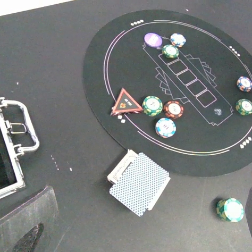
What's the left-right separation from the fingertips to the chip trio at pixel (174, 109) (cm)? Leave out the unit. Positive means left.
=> -4.7
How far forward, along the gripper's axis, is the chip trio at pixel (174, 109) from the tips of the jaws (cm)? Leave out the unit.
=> 35.1
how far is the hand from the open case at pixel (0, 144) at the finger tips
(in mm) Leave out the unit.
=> 321
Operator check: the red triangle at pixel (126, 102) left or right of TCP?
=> left
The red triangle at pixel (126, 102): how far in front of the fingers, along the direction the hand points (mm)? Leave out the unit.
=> 335
